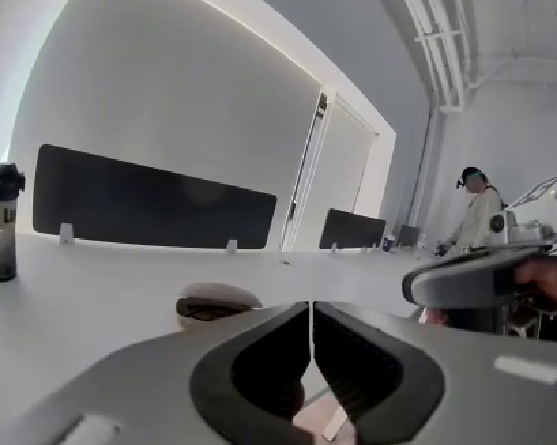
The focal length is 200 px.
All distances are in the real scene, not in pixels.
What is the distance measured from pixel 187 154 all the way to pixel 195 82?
29.1cm

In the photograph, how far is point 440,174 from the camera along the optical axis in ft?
8.39

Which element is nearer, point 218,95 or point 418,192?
point 218,95

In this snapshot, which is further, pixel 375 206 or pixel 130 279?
pixel 375 206

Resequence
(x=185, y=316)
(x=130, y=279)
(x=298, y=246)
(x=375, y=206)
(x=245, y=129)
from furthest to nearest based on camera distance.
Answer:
(x=375, y=206), (x=298, y=246), (x=245, y=129), (x=130, y=279), (x=185, y=316)

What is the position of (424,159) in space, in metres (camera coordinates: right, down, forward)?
(2.075, -0.892, 2.408)

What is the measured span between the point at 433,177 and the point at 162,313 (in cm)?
356.6

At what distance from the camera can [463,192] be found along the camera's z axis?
2298mm

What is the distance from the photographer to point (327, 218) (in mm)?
1094

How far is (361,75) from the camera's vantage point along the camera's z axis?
1148mm

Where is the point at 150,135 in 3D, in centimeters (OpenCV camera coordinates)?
(-47.6, -30.3, 67.3)

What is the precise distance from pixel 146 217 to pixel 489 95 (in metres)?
4.53

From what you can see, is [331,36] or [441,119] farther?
[441,119]

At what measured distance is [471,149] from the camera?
2206 mm

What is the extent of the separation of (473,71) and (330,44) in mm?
3539

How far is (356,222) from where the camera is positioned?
1.28 metres

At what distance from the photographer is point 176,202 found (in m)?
0.63

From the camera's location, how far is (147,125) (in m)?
0.66

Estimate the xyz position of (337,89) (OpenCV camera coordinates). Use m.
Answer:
(0.371, -0.907, 1.187)

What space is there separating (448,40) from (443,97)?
127.8 centimetres

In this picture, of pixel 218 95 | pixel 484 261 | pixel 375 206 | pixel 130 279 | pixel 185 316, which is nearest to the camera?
pixel 484 261

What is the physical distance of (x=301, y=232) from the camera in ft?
4.67

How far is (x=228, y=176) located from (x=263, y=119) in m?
0.34
